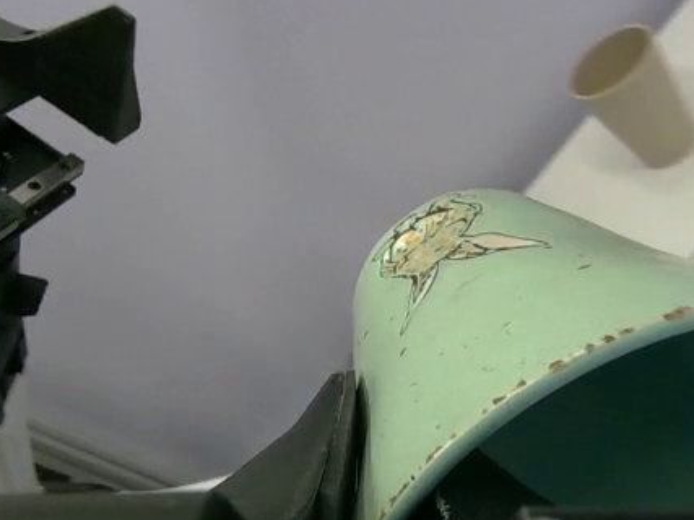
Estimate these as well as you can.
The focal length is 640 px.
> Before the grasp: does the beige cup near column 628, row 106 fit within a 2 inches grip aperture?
Nope
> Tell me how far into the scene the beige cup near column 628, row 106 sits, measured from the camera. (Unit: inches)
Roughly 23.1 inches from the viewpoint.
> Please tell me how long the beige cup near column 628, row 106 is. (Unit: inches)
Best guess, 5.5 inches.
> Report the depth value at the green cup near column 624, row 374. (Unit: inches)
Roughly 6.3 inches from the viewpoint.
